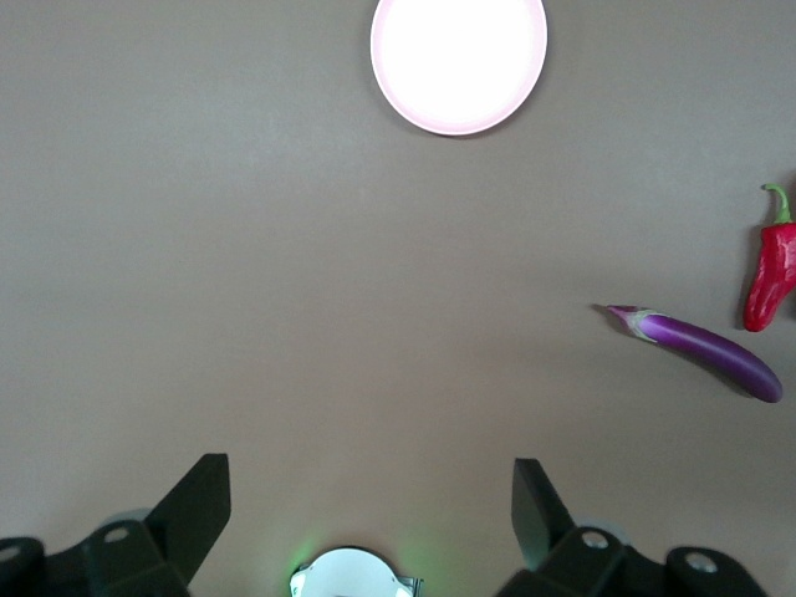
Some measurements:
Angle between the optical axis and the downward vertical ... 13°
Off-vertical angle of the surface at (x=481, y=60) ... 87°
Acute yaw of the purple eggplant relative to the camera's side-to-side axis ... 26°
